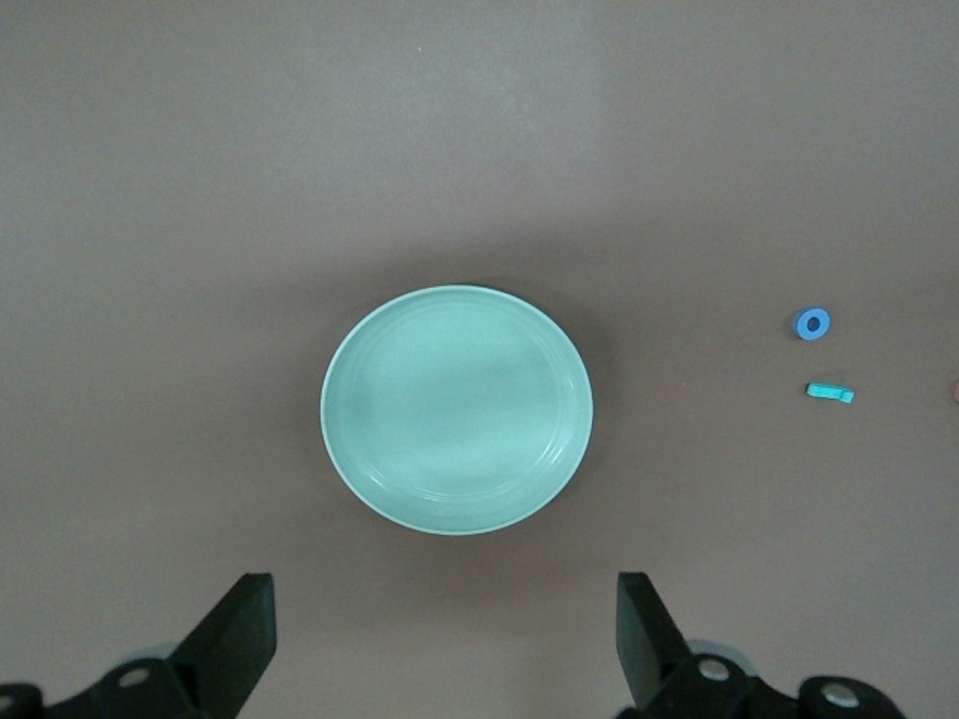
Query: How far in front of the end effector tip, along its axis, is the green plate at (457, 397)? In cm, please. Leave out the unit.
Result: 27.9
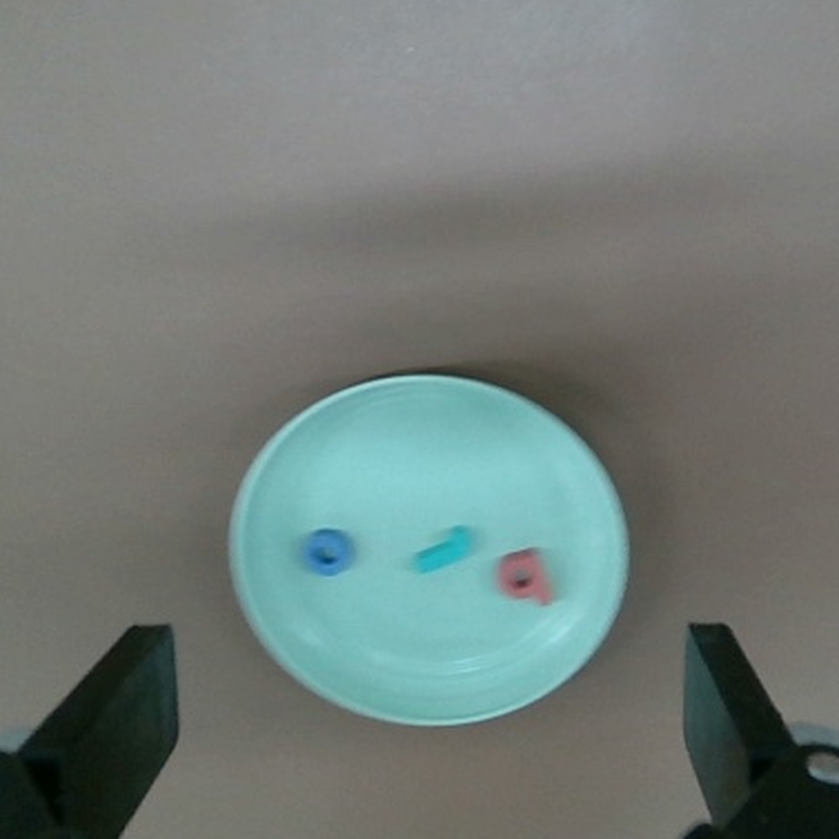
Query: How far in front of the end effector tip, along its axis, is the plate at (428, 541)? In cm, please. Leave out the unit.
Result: 28.4
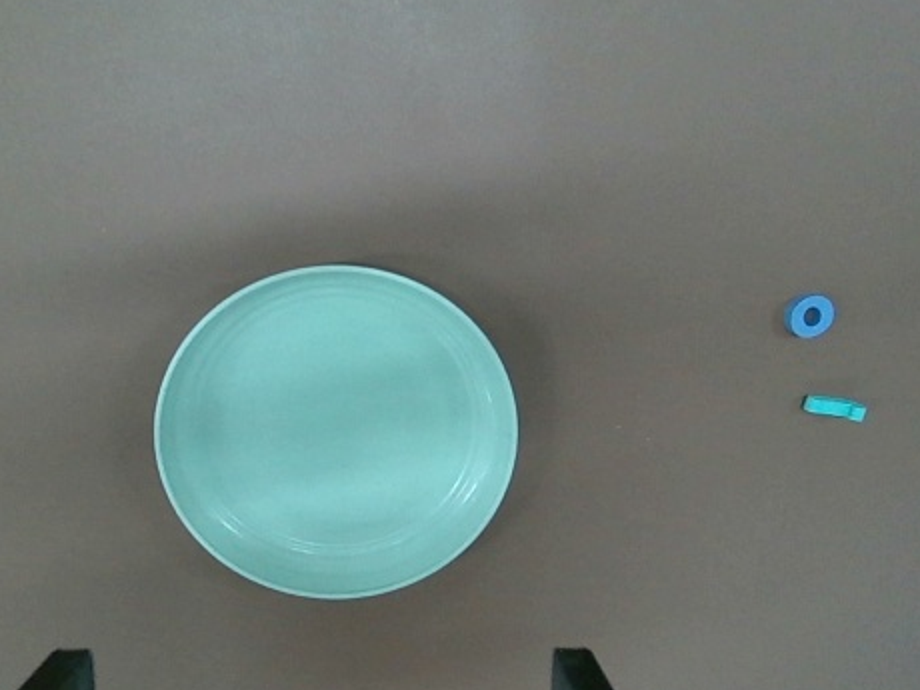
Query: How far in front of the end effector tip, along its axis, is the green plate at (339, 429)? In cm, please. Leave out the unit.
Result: 28.0
